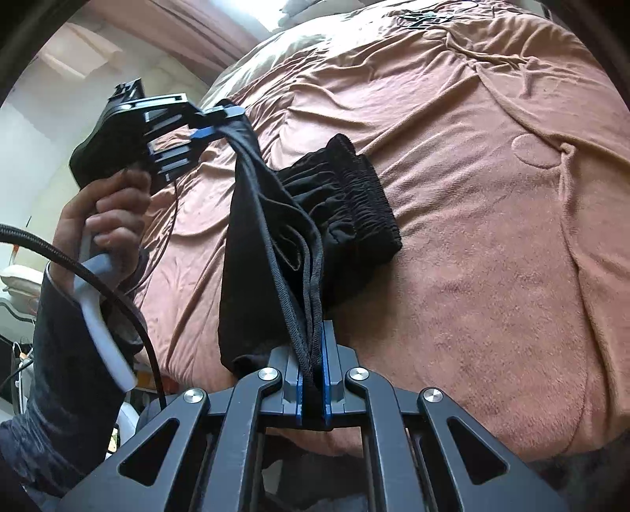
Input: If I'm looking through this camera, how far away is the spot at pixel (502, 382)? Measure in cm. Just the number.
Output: 11.4
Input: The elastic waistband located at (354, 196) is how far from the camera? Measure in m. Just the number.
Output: 0.195
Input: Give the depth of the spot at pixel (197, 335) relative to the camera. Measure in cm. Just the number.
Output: 33.1
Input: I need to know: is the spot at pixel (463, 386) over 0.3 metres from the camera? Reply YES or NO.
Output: NO
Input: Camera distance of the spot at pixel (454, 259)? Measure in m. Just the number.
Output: 0.168
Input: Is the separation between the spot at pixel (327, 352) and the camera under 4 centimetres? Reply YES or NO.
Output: NO
